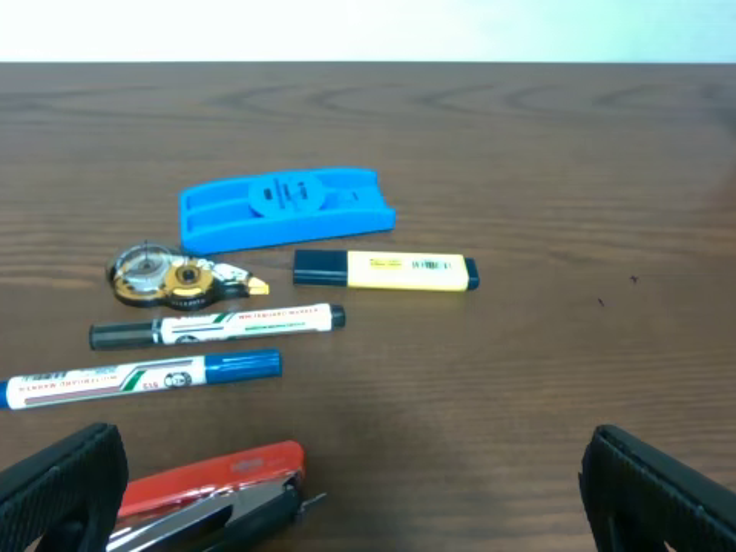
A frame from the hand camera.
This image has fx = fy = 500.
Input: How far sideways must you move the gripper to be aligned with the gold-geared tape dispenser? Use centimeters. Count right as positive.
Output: -11.7
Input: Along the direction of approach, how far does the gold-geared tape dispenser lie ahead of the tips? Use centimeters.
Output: 20.0
